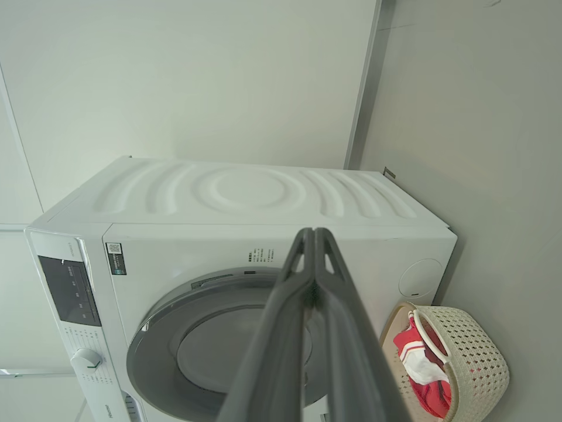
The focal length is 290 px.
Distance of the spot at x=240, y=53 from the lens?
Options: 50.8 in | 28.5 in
28.5 in
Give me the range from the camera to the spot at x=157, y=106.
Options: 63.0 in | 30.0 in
30.0 in
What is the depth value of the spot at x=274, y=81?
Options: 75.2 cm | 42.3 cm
75.2 cm
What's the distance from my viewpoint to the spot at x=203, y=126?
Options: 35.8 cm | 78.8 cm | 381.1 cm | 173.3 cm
78.8 cm
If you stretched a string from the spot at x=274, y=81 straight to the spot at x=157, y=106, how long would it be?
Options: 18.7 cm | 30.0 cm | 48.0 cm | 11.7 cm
30.0 cm
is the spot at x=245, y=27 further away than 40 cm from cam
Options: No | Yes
Yes
